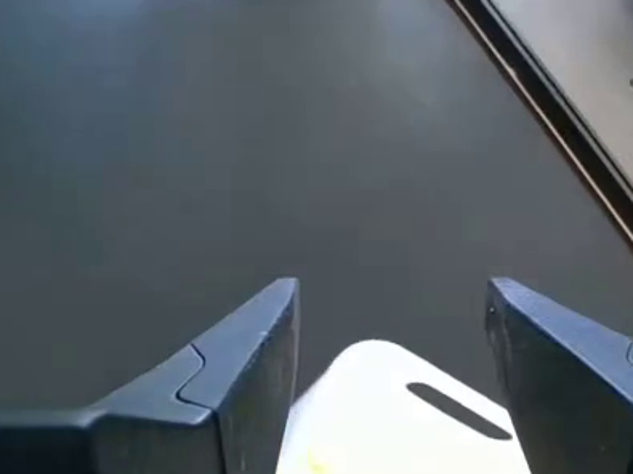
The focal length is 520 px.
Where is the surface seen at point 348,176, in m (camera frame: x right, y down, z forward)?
(0.022, -0.041, 0.351)

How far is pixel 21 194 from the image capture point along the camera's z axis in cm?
27.5

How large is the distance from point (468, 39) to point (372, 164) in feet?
0.657

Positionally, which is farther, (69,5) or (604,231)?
(604,231)

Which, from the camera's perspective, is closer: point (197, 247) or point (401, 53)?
point (197, 247)

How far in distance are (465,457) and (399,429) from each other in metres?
0.043

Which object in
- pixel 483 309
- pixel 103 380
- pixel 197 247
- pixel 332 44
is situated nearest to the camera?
pixel 103 380

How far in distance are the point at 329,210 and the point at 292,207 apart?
25mm

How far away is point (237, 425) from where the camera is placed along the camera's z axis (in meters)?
0.065

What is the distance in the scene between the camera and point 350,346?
11.73 inches

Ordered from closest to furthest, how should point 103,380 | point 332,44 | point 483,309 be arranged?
point 103,380 < point 483,309 < point 332,44

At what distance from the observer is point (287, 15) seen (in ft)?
1.313

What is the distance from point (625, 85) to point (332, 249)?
2.445 m

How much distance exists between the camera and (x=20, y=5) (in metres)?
0.323

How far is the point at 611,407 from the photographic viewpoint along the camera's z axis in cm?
6.5

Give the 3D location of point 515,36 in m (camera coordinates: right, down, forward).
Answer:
(0.189, -0.191, 0.473)

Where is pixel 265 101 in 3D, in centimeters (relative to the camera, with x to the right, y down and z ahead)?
(-3.4, -9.2, 35.5)

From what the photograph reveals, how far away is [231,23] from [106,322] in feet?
0.757

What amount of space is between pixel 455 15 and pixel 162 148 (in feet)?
1.053

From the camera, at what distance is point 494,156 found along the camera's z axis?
1.352ft

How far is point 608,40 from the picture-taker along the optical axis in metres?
2.339

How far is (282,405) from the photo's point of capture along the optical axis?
8.9 cm
